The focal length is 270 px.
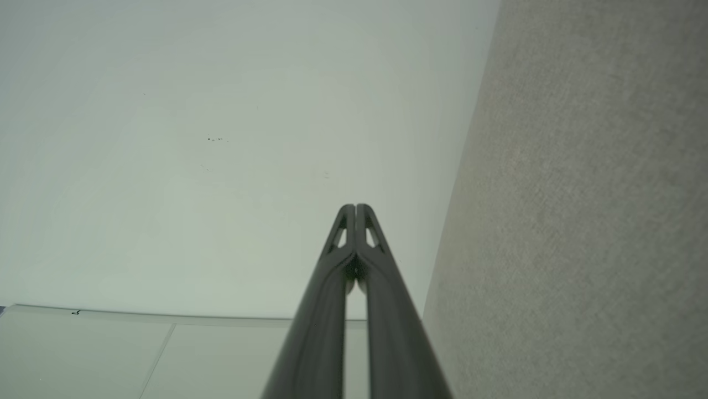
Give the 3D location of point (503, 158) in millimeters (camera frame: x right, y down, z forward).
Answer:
(149, -38, 264)

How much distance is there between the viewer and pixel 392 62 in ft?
1.66

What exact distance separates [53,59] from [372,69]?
2.143ft

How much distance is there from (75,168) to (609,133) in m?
1.01

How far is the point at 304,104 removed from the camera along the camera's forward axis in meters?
0.56

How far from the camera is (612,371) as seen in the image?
0.14 metres

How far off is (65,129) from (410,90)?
0.79 meters

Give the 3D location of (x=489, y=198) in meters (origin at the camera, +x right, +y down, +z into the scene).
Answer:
(0.150, 0.001, 0.294)

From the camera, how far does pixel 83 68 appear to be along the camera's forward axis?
20.86 inches

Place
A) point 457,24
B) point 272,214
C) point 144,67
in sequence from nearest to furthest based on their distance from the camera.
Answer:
point 457,24 → point 144,67 → point 272,214

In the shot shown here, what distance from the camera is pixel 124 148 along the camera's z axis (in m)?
0.64

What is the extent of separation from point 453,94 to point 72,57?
0.77 metres

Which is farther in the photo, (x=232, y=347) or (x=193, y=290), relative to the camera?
(x=193, y=290)

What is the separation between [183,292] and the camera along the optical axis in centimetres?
96.4

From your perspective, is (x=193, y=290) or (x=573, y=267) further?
(x=193, y=290)

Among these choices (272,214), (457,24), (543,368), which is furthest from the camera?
(272,214)

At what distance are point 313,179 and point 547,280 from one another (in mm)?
536

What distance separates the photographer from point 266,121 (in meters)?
0.59

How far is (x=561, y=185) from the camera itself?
0.607 feet

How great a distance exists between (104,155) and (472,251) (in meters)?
0.84

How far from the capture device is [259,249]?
2.686ft

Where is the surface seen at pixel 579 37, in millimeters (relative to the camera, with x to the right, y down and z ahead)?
(148, -103, 168)
